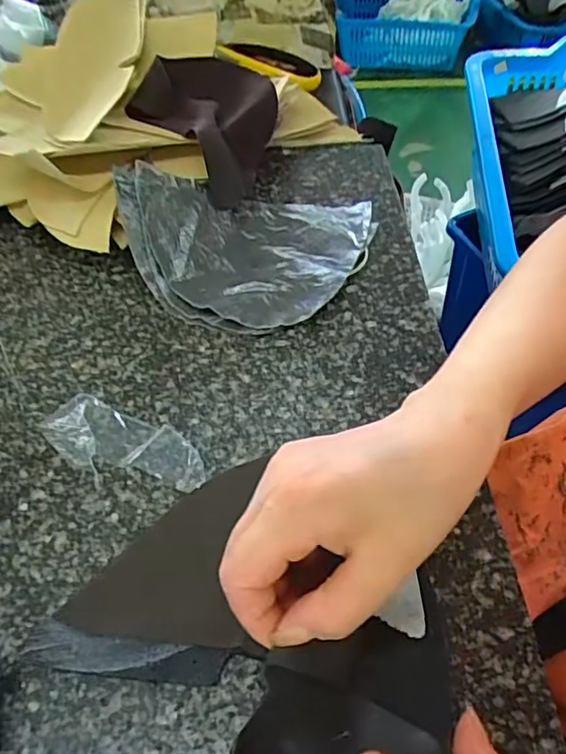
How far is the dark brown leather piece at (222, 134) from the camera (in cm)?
43.2
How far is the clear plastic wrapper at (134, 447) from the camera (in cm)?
31.9
